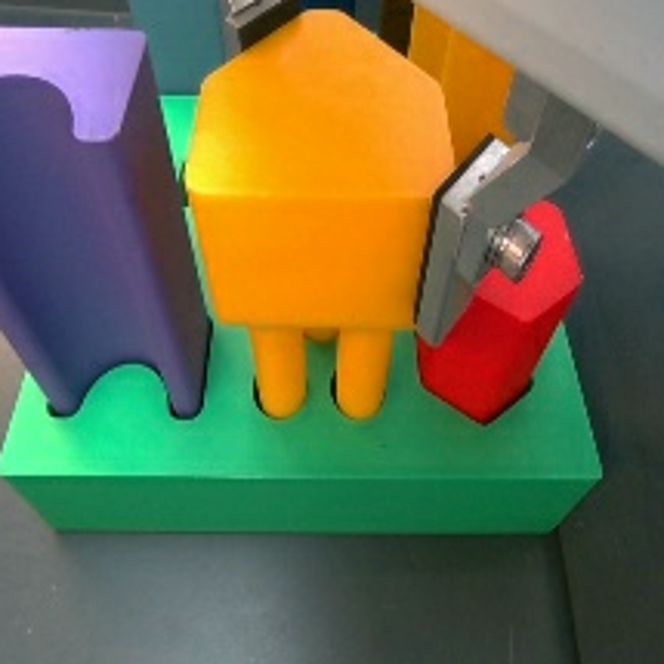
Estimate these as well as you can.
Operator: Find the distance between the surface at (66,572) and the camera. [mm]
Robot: roughly 211 mm
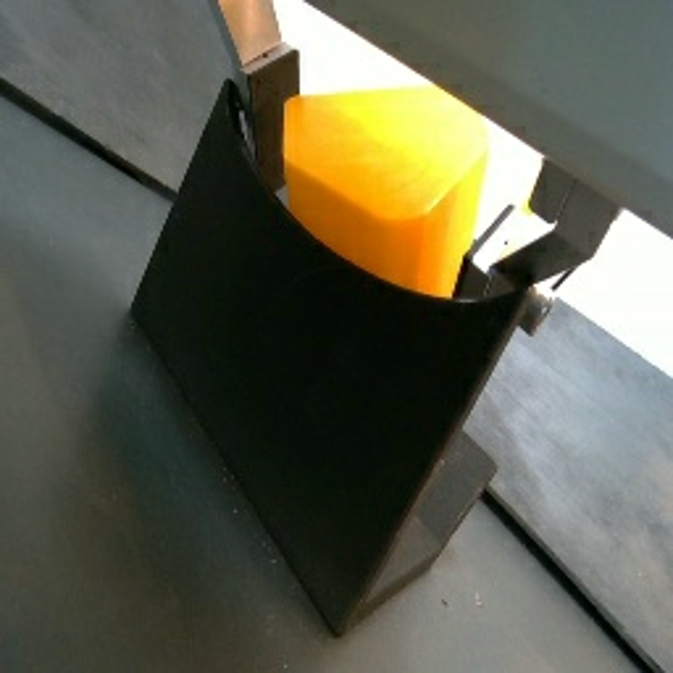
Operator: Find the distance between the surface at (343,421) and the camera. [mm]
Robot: roughly 105 mm
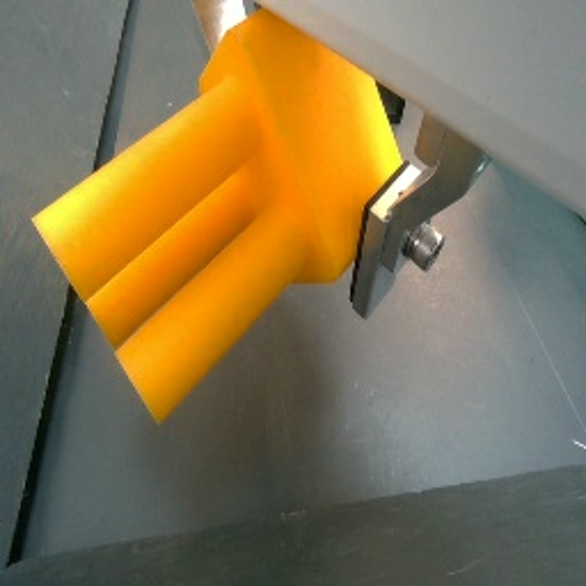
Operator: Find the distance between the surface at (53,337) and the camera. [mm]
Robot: roughly 171 mm
